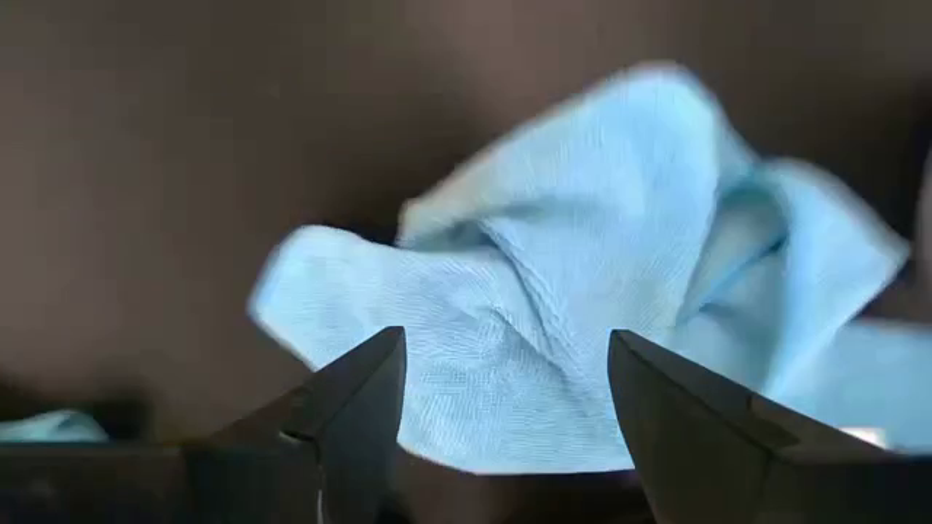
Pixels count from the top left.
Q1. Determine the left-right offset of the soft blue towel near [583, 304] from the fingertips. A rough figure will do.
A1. 34 millimetres right to line up with the soft blue towel near [583, 304].

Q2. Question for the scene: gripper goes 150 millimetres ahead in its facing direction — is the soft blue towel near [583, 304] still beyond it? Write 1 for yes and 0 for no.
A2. 0

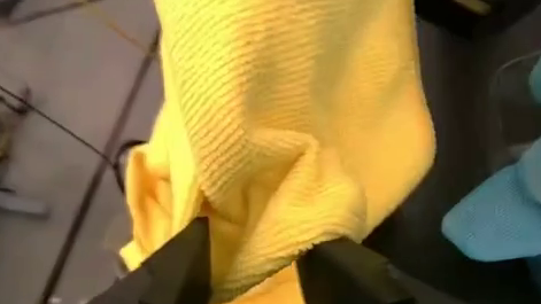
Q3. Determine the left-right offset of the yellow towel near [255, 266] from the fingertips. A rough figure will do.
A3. 1 millimetre left to line up with the yellow towel near [255, 266].

